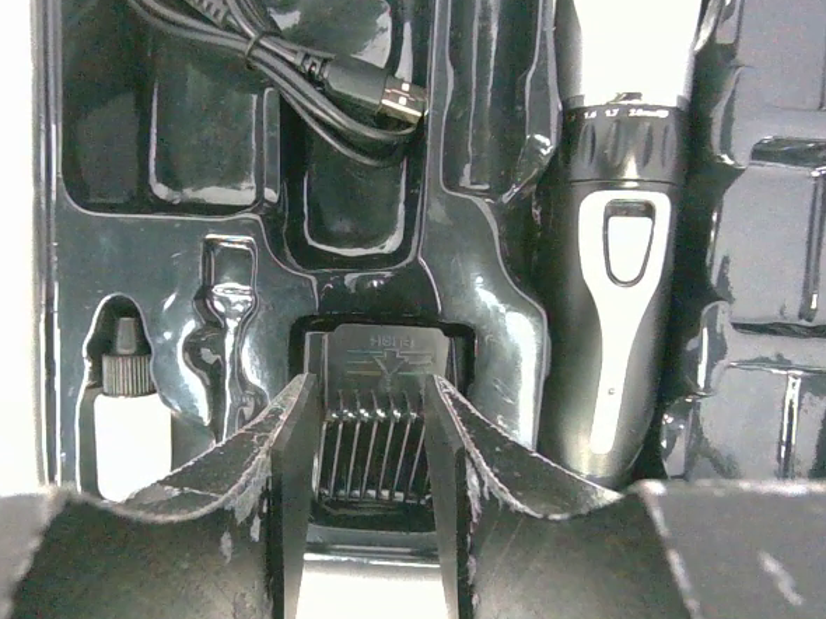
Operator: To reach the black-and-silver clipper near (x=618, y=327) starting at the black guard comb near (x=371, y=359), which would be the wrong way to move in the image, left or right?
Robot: left
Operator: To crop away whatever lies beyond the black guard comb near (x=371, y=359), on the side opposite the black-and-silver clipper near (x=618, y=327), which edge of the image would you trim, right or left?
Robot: left
